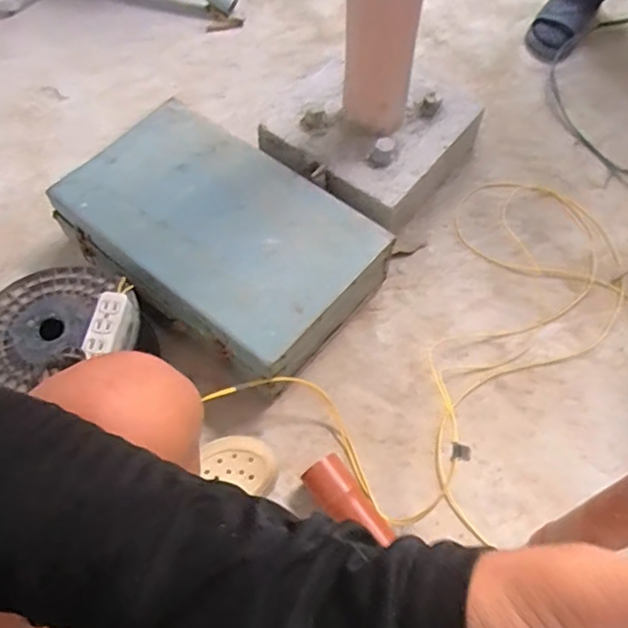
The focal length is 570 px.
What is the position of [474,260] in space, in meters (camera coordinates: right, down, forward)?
(0.276, -0.090, 1.020)

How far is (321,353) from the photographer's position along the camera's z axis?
937 mm

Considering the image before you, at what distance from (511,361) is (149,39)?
1049 mm

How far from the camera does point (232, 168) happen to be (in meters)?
0.960

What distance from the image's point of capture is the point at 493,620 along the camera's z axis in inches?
5.94

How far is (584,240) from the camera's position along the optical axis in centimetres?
103.2

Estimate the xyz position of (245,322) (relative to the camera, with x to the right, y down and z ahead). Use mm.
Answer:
(-103, 14, 837)

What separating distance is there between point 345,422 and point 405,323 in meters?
0.198

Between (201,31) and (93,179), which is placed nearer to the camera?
(93,179)

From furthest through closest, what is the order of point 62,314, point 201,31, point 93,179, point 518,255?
point 201,31 → point 518,255 → point 93,179 → point 62,314

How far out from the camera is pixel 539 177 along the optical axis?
1132 millimetres

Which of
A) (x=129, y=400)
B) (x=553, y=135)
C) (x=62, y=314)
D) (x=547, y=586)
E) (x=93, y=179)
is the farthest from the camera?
(x=553, y=135)

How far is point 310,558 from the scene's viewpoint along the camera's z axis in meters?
0.188

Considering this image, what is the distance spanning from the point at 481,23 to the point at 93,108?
86.2 centimetres

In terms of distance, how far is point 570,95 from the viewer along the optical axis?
1.220 meters

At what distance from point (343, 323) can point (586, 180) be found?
562 mm

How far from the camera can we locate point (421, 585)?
0.167 meters

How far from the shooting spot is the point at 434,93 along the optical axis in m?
1.026

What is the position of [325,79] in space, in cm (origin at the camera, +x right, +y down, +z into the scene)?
(1.9, -43.1, 108.2)

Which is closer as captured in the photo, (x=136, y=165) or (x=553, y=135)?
(x=136, y=165)

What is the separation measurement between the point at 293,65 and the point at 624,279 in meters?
0.774

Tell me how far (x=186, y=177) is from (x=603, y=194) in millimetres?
763

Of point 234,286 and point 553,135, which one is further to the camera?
point 553,135
